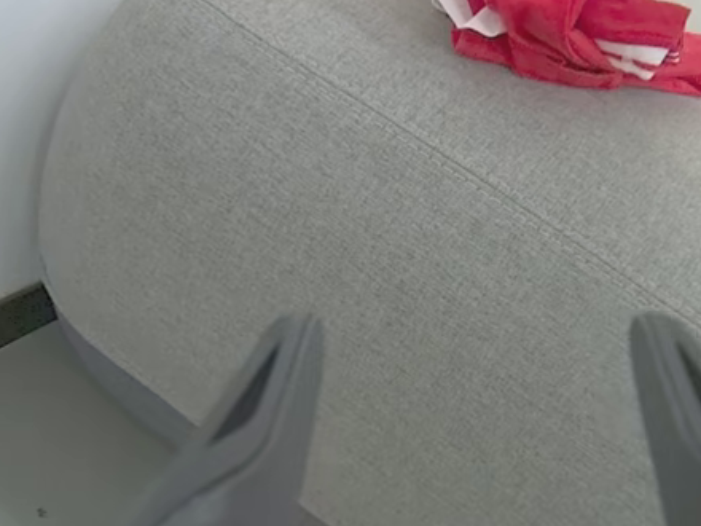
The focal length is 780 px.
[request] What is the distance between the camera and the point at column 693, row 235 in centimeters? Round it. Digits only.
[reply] 34
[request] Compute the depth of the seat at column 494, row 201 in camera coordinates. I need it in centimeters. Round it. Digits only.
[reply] 35
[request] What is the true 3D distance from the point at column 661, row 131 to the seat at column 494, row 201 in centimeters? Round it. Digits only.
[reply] 11
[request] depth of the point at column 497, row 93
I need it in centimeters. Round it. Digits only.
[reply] 38
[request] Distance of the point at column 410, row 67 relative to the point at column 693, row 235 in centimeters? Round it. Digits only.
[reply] 16
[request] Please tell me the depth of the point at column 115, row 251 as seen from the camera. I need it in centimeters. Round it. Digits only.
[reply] 45
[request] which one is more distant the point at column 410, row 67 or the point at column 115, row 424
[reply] point at column 115, row 424
